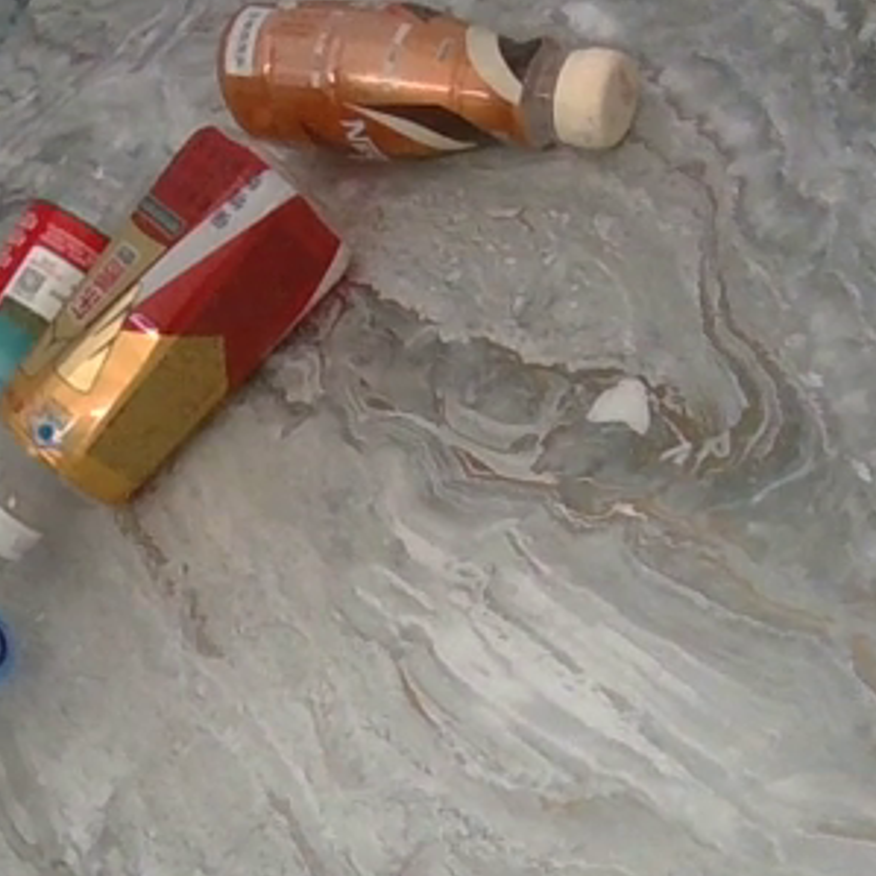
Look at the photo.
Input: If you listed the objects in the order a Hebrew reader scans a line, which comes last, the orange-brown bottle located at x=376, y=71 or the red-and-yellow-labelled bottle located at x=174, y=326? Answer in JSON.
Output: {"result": "the red-and-yellow-labelled bottle"}
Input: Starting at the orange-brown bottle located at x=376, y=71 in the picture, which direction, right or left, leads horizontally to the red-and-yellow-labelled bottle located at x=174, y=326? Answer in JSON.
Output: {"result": "left"}
